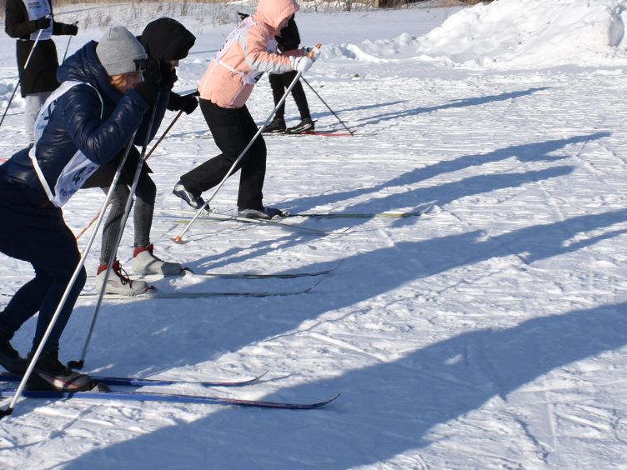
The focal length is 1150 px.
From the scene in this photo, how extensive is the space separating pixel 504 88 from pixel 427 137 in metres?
4.01

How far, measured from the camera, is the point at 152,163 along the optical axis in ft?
34.8

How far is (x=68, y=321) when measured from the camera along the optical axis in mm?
5784

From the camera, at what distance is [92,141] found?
480cm

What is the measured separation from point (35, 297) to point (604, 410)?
8.00 ft

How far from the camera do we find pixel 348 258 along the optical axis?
285 inches

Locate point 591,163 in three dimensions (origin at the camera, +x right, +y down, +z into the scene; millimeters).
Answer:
(2374, -616, 10080)

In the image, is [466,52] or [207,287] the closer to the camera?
[207,287]

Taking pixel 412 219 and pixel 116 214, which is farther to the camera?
pixel 412 219

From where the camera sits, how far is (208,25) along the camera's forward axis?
26976 millimetres

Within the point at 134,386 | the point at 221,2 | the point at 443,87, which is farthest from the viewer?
the point at 221,2

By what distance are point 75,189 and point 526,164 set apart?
19.4ft

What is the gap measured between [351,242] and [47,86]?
11.2ft

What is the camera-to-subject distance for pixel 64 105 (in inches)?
192

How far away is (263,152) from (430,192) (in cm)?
156

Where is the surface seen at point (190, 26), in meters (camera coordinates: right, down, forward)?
(-2.84, -4.82, 26.37)

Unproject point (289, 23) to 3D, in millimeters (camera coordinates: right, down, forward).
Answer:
(-223, -1959, 10651)

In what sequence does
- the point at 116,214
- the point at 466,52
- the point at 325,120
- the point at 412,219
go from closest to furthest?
1. the point at 116,214
2. the point at 412,219
3. the point at 325,120
4. the point at 466,52

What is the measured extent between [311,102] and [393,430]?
10258 mm

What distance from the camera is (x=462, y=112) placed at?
523 inches

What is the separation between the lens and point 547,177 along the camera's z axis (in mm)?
9556

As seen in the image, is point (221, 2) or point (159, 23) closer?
point (159, 23)

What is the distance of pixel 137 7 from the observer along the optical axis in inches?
1166
